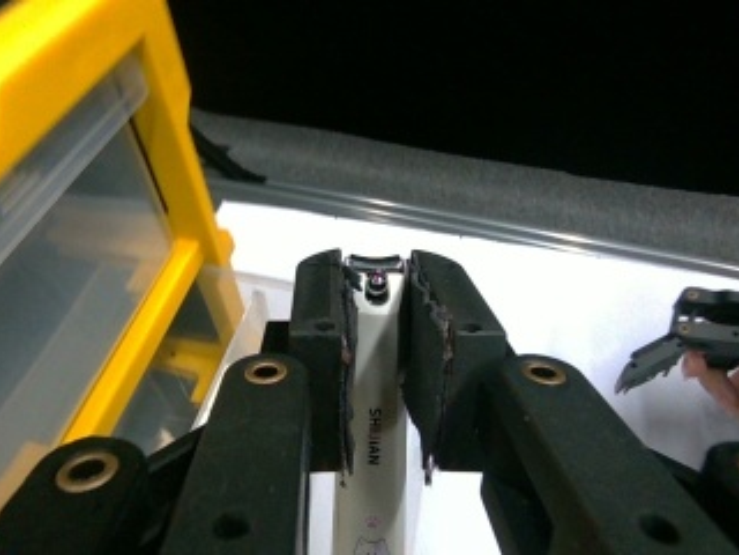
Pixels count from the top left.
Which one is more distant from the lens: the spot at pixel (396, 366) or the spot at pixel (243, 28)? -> spot at pixel (243, 28)
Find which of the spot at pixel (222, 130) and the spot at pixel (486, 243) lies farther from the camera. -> spot at pixel (222, 130)
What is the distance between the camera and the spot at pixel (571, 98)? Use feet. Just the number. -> 4
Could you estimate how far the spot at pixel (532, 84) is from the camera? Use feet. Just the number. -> 4
